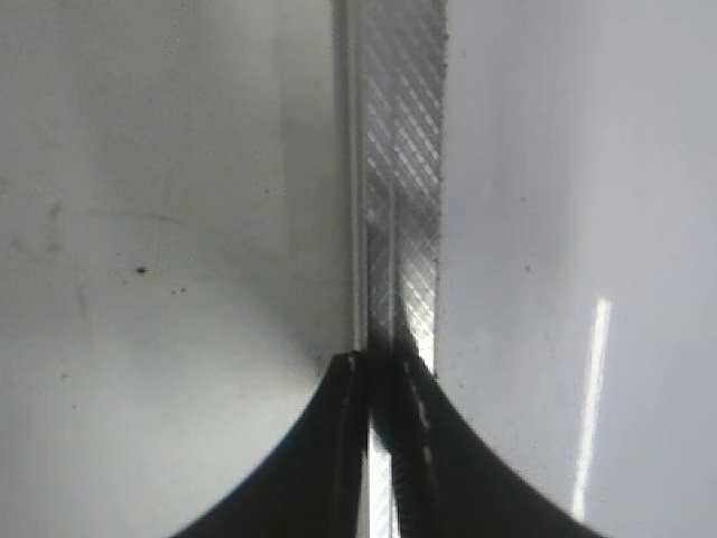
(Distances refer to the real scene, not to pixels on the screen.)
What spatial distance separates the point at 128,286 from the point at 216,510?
56 millimetres

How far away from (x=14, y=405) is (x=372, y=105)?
92mm

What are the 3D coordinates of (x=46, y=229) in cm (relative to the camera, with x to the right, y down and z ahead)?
(-5.8, -0.4, 10.3)

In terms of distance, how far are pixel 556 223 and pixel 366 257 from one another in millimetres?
42

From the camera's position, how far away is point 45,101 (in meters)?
0.097

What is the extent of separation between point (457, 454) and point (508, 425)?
0.195ft

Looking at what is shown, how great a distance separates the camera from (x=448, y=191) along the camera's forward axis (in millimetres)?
112

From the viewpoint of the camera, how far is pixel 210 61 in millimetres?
101

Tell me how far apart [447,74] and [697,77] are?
0.054 meters

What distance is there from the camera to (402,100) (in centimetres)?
10.2

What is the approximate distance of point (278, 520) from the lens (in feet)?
0.210

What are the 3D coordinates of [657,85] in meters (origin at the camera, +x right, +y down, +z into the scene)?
(0.061, -0.034, 0.114)

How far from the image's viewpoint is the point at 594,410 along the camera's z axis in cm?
13.7

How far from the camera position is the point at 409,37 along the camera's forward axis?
3.94 inches

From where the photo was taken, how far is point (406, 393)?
9.8cm

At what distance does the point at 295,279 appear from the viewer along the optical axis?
0.115 metres

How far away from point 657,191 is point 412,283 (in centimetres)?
5.8

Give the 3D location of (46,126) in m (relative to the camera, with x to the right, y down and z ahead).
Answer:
(-0.055, -0.022, 0.098)
